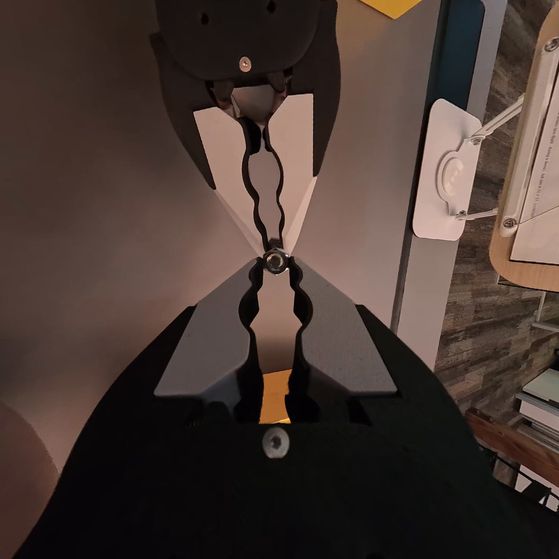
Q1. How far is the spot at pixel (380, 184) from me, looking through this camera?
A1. 36.8 centimeters.

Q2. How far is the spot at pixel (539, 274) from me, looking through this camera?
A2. 28.8 centimeters.

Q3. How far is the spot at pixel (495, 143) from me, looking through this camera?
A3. 178.7 centimeters.

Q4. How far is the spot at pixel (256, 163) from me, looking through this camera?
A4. 27.5 centimeters.

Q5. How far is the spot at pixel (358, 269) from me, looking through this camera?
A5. 38.0 centimeters.

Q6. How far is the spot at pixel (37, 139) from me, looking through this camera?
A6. 19.1 centimeters.

